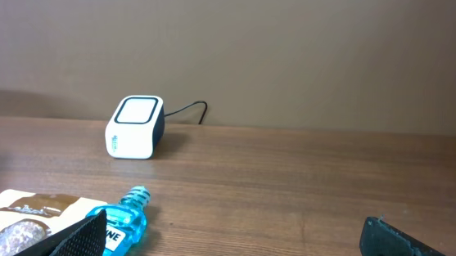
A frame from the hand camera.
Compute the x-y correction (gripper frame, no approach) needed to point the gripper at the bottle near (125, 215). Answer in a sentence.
The gripper should go 5.0 in to the left and 5.7 in down.
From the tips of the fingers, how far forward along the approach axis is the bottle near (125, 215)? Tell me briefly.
About 6.5 in.
